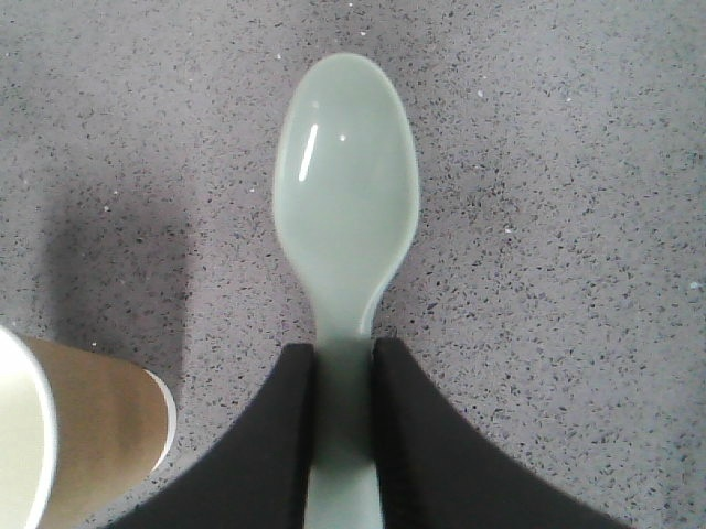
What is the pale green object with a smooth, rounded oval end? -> It is a spoon.
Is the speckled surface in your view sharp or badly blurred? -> Fairly sharp.
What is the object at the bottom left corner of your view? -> It looks like a cup with a tan outside and a white inside.
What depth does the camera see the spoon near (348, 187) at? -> ~129 millimetres
